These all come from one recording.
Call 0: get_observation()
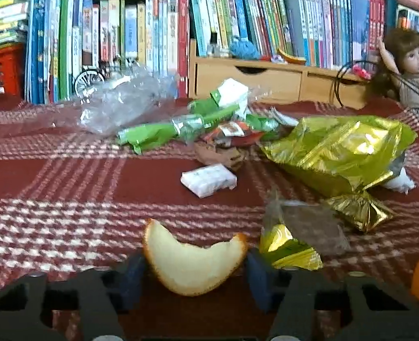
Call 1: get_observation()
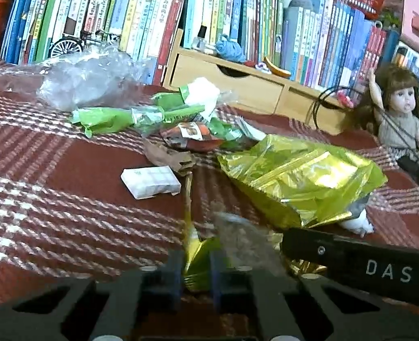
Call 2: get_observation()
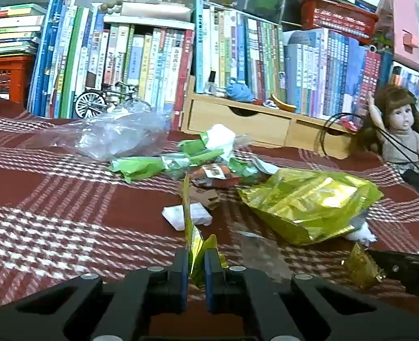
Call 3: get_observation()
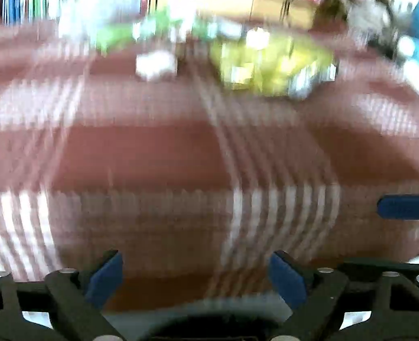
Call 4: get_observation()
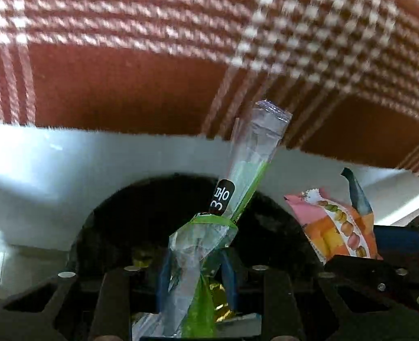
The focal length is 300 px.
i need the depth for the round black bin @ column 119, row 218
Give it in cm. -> 32.2 cm
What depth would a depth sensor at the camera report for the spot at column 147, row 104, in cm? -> 19.4 cm
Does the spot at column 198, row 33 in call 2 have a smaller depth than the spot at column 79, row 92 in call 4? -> no
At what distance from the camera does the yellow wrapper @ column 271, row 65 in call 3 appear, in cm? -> 31.9 cm
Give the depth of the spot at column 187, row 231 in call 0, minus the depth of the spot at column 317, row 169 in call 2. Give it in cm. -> -37.5 cm
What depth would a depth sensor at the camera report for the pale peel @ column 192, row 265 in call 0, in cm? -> 14.1 cm
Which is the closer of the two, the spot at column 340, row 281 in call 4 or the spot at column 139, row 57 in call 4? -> the spot at column 340, row 281 in call 4
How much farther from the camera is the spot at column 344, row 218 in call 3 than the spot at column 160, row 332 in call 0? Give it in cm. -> 10.4 cm
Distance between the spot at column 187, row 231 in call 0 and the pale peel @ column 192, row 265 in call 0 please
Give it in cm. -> 5.8 cm
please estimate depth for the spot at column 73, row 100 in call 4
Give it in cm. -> 18.1 cm
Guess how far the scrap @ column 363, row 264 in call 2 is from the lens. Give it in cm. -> 20.9 cm
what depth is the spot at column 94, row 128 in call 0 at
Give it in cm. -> 32.4 cm
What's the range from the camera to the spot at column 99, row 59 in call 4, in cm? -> 15.9 cm
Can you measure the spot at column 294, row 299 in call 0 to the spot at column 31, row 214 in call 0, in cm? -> 19.7 cm
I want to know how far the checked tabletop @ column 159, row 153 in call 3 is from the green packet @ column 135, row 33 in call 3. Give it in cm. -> 24.8 cm
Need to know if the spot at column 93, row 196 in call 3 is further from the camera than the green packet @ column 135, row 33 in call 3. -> no
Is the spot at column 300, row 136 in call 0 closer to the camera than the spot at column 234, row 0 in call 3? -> yes
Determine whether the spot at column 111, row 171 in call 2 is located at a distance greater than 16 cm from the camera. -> yes
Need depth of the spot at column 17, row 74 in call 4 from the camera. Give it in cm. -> 15.3 cm
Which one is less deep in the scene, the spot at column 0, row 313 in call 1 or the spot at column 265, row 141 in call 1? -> the spot at column 0, row 313 in call 1
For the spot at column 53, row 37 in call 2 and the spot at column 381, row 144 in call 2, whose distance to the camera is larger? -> the spot at column 381, row 144 in call 2
